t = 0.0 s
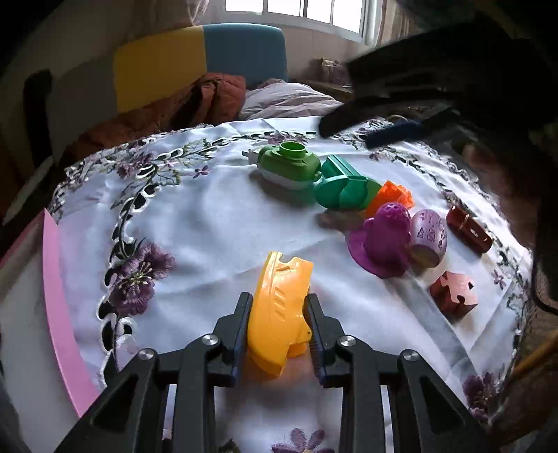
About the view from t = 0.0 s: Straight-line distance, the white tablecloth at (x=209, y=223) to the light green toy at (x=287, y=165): 4 inches.
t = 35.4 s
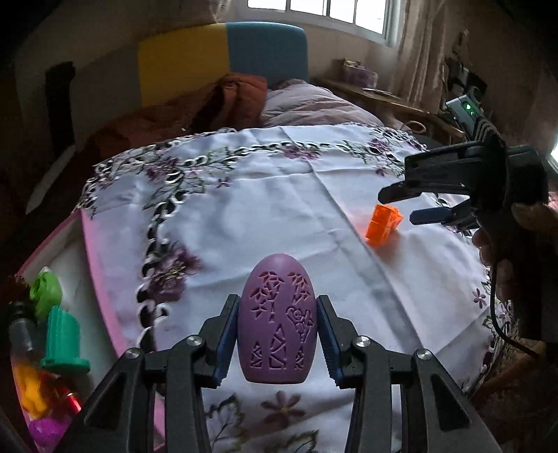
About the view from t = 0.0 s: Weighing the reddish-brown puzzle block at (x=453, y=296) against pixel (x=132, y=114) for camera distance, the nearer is the reddish-brown puzzle block at (x=453, y=296).
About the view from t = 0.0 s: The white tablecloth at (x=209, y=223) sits 7 inches from the camera.
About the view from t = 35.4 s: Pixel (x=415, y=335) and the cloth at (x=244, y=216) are 8 inches apart.
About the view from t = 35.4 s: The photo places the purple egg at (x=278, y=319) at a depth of 4 inches.
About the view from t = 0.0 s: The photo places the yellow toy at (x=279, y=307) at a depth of 4 inches.
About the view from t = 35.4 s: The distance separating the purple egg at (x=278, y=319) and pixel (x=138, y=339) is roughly 5 inches.
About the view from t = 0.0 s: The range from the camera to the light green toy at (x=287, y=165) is 8 inches.
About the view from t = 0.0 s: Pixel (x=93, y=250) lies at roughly 6 inches from the camera.
